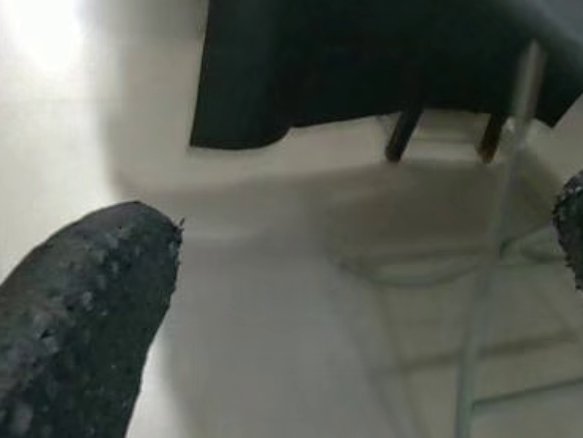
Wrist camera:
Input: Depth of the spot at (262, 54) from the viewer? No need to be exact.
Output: About 0.94 meters
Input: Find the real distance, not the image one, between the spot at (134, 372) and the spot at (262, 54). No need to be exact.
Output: About 0.89 meters
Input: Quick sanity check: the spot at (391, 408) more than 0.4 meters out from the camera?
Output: Yes
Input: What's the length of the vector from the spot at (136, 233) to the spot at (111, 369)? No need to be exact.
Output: About 0.02 meters
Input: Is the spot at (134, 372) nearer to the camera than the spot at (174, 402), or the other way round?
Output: The spot at (134, 372)
